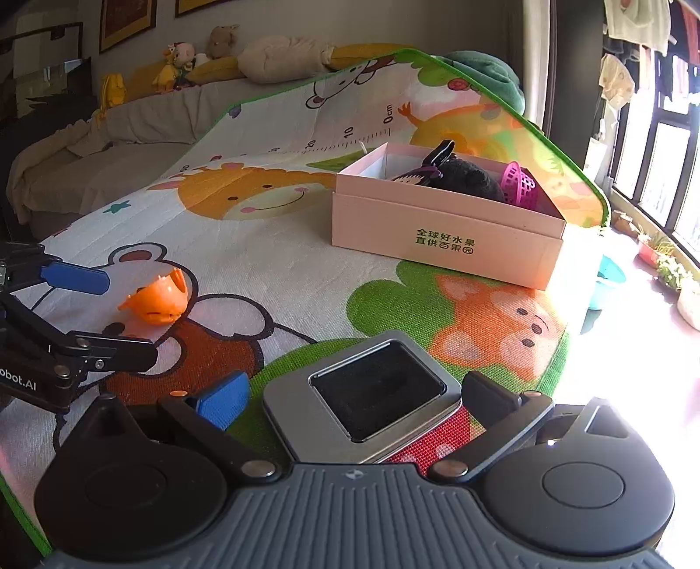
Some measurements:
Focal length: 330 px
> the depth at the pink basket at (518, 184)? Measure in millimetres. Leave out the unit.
289
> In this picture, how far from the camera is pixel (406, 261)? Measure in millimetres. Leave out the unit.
280
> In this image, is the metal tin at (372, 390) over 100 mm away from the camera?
Yes
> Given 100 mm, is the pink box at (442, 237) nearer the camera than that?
No
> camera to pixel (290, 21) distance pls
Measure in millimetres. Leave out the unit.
1092
